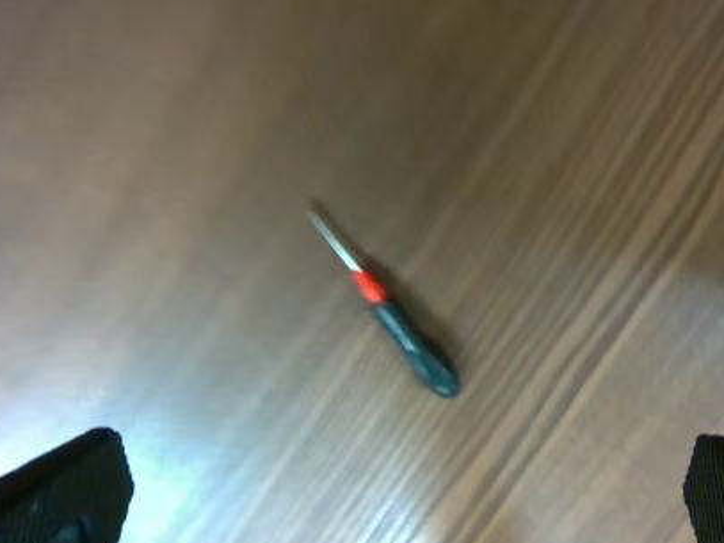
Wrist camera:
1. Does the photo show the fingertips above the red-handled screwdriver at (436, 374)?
no
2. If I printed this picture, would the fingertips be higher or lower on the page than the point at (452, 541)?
higher
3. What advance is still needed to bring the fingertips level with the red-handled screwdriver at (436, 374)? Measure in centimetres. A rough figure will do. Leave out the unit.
22
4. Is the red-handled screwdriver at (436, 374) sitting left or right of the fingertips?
right
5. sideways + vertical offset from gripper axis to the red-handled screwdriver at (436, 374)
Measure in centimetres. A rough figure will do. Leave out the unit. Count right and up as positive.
[2, -15]
